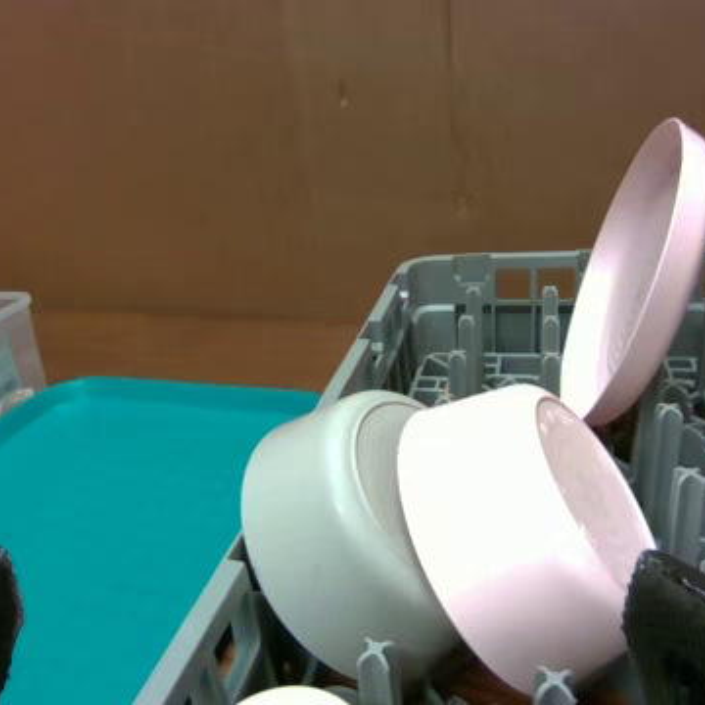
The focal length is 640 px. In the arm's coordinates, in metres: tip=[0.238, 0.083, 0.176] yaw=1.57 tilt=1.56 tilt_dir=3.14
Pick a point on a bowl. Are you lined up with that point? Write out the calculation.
Bowl: pixel (335, 519)
Going straight down, the gripper lands: below the image
Error right in the image ≈ -0.004 m
Error up in the image ≈ 0.101 m
Image right, in the arm's axes = (cos(yaw), sin(yaw)) = (cos(1.57), sin(1.57)) = (0.001, 1.000)
Image up, in the arm's axes = (-sin(yaw), cos(yaw)) = (-1.000, 0.001)
Move = error right × image right + error up × image up = -0.004 × (0.001, 1.000) + 0.101 × (-1.000, 0.001) = (-0.101, -0.004) m
Target = tip + move = (0.238, 0.083) + (-0.101, -0.004) = (0.137, 0.079) m
Length of the move = √((-0.101)² + (-0.004)²) = 0.101 m
Lined up (within 0.02 m)? 0.101 ≥ 0.02, so no
